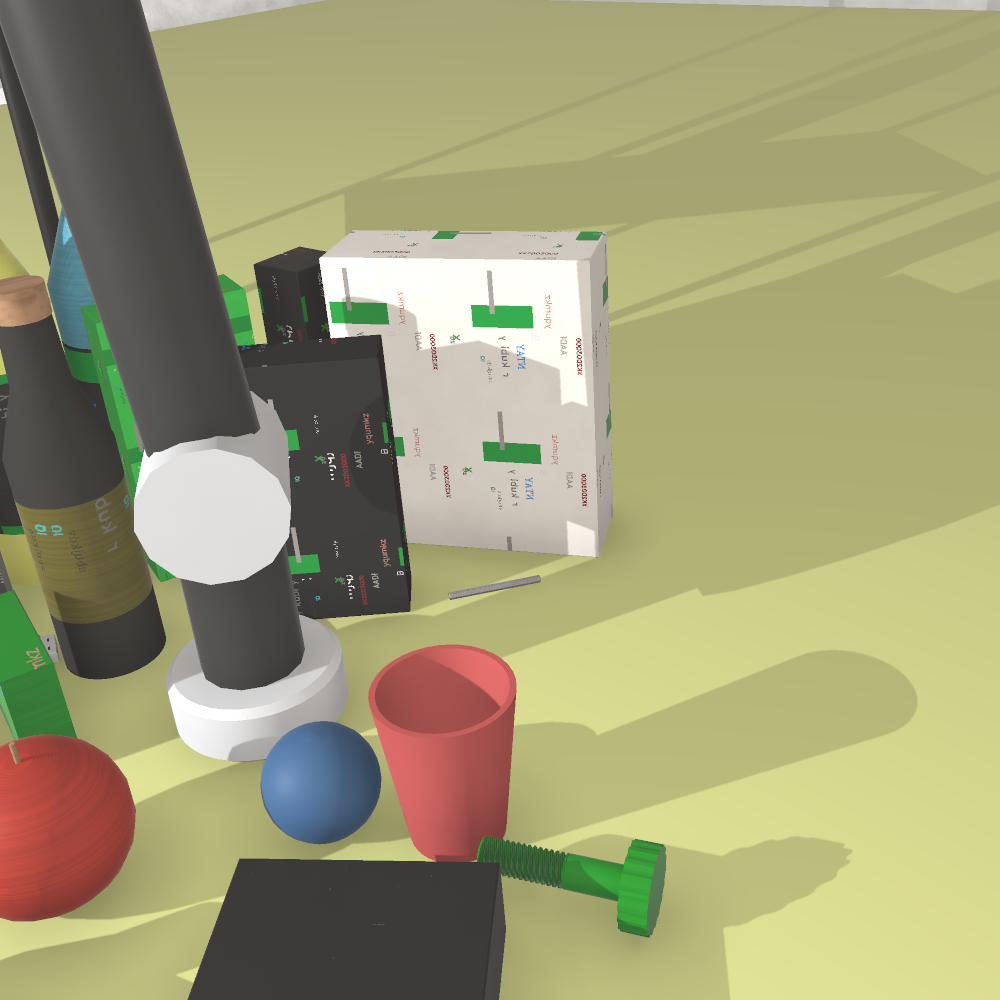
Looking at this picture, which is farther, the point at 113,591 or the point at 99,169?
the point at 113,591

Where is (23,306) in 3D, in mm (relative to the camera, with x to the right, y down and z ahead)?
(-242, -98, 592)

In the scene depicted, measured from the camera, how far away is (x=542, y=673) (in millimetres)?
662

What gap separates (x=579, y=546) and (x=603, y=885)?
30.0 centimetres

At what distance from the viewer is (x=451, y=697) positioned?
1.831ft

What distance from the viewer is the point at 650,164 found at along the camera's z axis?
1673mm

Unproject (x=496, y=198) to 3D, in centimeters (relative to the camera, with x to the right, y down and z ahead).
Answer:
(-0.5, -40.5, 156.8)

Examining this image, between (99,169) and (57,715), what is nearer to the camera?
(99,169)

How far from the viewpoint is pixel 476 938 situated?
1.486ft

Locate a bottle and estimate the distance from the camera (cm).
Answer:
(73,498), 63.0 cm

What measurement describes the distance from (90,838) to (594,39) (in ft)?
8.54

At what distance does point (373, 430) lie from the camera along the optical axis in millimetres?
663

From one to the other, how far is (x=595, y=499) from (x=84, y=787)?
1.180 ft

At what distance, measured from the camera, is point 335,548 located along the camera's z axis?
0.70m

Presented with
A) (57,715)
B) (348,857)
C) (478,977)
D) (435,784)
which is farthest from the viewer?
(57,715)

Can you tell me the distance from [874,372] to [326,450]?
0.53 meters

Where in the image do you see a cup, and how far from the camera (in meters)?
[452,766], 0.503 meters

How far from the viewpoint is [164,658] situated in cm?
70.0

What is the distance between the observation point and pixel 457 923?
0.46 meters
